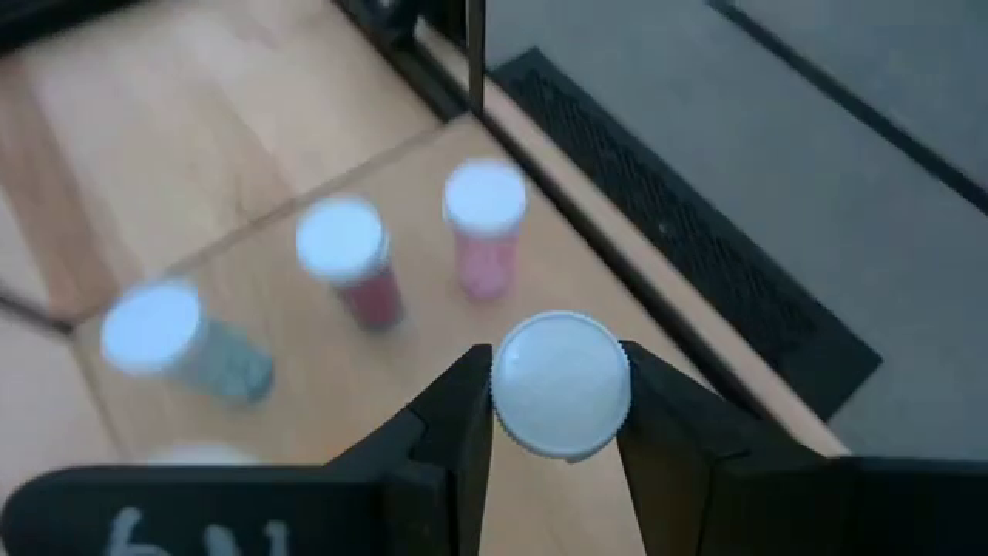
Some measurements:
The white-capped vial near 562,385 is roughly 0.025 meters across.
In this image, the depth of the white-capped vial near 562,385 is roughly 0.088 meters.
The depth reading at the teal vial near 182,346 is 0.133 meters.
